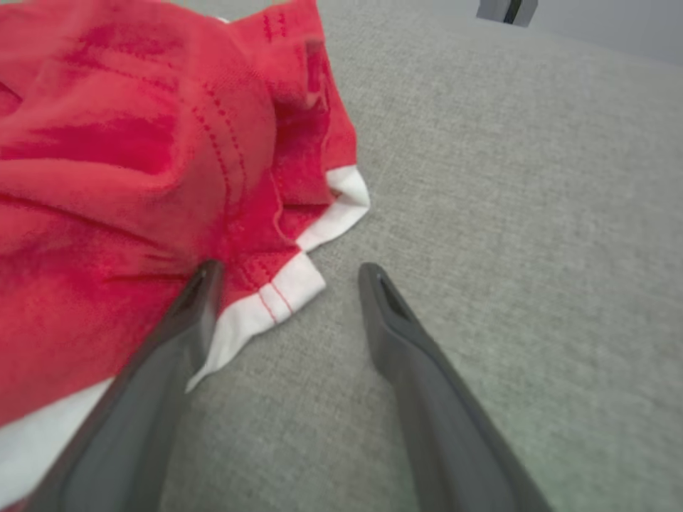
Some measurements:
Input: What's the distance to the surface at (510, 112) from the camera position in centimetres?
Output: 14.6 centimetres.
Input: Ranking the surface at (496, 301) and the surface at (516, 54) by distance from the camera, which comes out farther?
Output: The surface at (516, 54).
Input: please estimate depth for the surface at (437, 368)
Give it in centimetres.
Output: 7.5 centimetres.
